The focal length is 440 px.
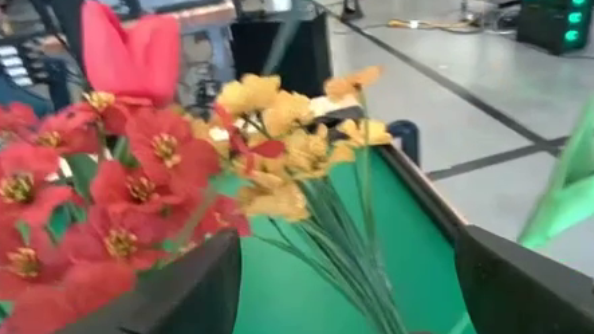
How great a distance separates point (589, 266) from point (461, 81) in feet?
5.934

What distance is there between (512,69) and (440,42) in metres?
0.869

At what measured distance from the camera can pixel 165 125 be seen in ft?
0.529

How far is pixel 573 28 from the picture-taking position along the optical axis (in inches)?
123.37

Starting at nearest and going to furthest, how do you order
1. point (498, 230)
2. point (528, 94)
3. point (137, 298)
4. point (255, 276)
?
point (137, 298)
point (255, 276)
point (498, 230)
point (528, 94)

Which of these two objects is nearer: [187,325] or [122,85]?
[187,325]

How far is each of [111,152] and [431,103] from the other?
9.377ft

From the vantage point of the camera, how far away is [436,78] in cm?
317.5

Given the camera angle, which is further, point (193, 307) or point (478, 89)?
point (478, 89)

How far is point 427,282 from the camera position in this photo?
44.2cm

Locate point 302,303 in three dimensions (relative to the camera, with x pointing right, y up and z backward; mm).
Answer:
(6, -142, -447)

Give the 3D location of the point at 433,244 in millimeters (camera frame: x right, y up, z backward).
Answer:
(155, -88, -488)

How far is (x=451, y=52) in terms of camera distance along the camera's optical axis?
3.567 m

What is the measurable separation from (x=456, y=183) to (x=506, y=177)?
9.07 inches

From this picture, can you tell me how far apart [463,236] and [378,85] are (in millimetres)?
3256

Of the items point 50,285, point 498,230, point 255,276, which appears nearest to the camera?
point 50,285

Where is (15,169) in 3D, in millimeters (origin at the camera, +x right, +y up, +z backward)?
(-93, -1, -142)

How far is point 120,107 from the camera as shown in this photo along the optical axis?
17.0 cm

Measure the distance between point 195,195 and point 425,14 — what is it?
4834 mm

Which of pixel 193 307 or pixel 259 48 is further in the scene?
pixel 259 48

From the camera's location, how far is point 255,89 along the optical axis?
198mm

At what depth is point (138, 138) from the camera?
154 millimetres

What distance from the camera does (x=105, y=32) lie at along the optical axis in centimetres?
18.2
